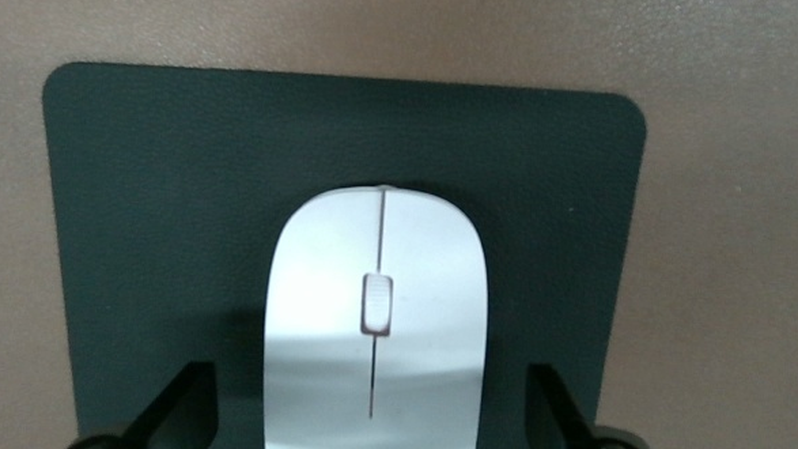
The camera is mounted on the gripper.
(1) distance camera the mouse seen at (x=377, y=313)
Solution: 0.134 m
(2) For alignment with the mouse seen at (x=377, y=313), how much vertical motion in the tool frame does the gripper need?
Solution: Up 0.034 m
(3) Need the left-right offset of the mouse seen at (x=377, y=313) wrt the fingertips.
Solution: Right 0.004 m
